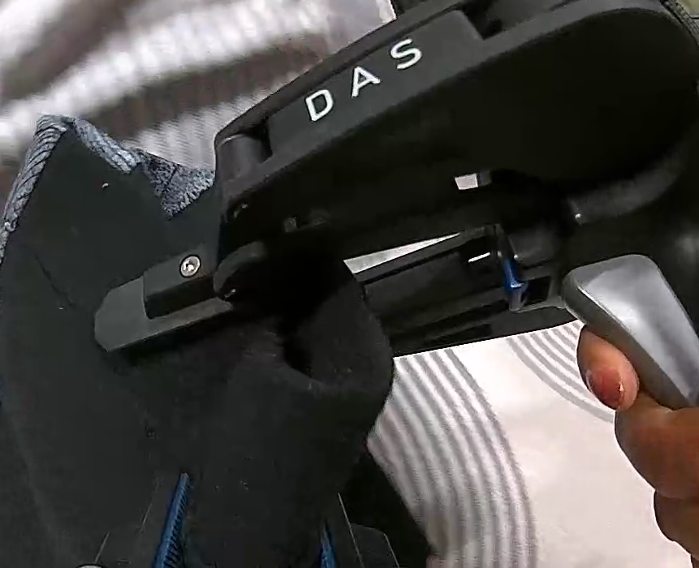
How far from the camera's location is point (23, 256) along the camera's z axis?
13.9 centimetres

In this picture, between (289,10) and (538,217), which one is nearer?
(538,217)

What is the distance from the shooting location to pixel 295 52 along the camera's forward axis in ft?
1.05

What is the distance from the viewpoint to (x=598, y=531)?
30.7 centimetres

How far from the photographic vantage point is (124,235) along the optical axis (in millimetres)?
152

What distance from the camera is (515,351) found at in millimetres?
413

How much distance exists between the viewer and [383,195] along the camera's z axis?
0.287ft

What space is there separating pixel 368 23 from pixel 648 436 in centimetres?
33.6

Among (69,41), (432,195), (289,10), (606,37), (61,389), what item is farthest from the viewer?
(289,10)

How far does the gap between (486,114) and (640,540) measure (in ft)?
1.24

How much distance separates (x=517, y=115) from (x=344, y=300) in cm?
4.9

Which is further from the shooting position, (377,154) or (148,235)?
(148,235)

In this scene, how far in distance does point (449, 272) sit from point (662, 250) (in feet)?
0.21

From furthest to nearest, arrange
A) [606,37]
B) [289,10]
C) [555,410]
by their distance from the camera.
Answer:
[555,410]
[289,10]
[606,37]

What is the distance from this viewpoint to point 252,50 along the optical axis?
303 mm

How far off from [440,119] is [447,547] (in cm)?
29.8

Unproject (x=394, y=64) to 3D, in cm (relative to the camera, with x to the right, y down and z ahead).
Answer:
(0.8, -3.3, 7.0)

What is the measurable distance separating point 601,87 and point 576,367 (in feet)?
1.29

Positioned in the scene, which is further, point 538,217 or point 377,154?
point 538,217

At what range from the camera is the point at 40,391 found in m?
0.13

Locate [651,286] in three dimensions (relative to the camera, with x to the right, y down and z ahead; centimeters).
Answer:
(6.0, -0.2, 8.6)

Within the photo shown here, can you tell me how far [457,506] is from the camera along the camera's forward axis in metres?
0.31

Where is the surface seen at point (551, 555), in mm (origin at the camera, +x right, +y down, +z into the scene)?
(151, 179, 293)
